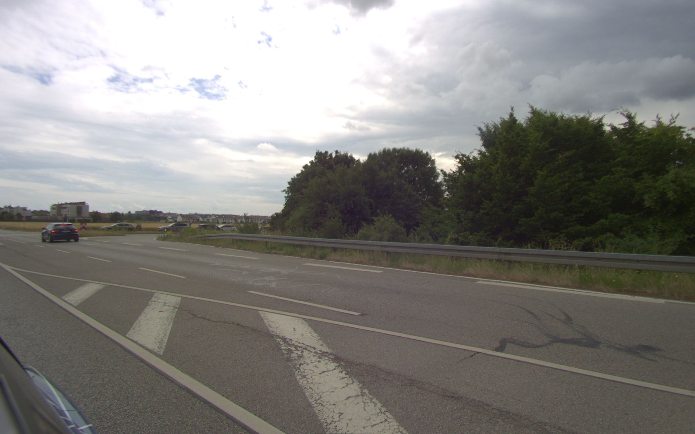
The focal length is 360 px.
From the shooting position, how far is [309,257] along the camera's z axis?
14001mm

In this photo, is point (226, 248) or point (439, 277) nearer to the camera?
point (439, 277)

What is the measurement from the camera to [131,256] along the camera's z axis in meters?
15.8

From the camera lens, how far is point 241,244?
1984 centimetres

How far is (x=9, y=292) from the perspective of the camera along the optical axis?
7631 millimetres

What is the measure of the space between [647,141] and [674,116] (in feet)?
11.2

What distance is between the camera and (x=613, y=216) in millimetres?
14050

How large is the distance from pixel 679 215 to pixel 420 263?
10.8 meters

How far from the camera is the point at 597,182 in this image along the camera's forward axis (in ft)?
48.9

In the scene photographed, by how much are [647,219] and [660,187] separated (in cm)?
160

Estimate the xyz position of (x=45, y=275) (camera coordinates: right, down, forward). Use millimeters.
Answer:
(-8451, 1651, 10275)

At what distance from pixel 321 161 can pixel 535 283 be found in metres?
32.5

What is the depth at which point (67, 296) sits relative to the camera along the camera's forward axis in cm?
729

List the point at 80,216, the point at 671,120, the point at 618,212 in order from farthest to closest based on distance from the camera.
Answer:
the point at 80,216
the point at 671,120
the point at 618,212

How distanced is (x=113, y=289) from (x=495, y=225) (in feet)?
45.1

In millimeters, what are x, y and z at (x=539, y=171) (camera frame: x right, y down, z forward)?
(8148, -1783, 14891)

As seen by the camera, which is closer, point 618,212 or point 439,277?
point 439,277

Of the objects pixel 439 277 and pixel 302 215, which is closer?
pixel 439 277

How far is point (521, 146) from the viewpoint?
54.3 ft

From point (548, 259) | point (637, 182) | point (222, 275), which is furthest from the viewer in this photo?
point (637, 182)

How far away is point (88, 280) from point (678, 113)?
2212 cm

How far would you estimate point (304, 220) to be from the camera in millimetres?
24194

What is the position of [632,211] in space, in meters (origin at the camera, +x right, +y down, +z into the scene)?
(11.15, -0.18, 13.89)
